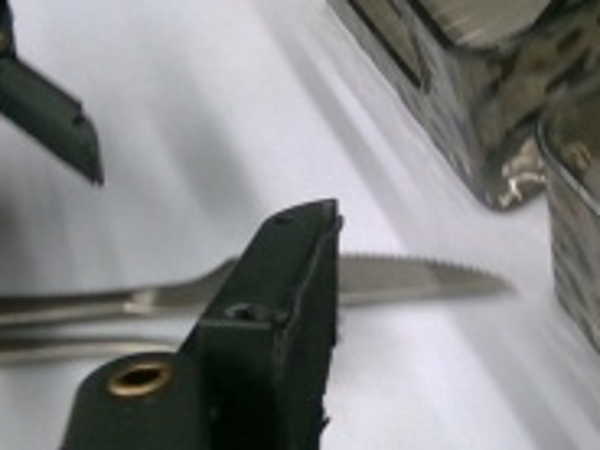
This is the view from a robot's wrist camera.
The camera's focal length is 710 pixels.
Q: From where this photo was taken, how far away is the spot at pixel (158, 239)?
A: Estimated at 28.0 cm.
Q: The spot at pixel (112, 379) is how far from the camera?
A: About 7.1 cm.
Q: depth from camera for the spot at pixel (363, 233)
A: The camera is 25.0 cm from the spot at pixel (363, 233).
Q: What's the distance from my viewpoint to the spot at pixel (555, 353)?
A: Roughly 20.2 cm from the viewpoint.
